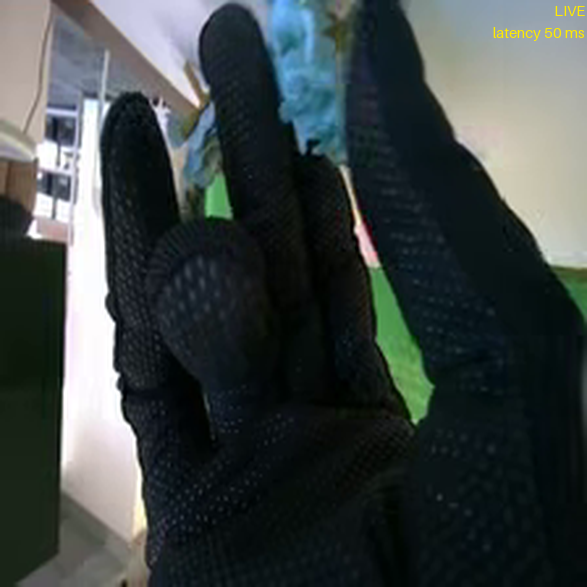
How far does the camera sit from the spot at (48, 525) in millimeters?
589 mm
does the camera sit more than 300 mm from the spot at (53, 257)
Yes
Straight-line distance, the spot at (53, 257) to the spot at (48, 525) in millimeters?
303 mm
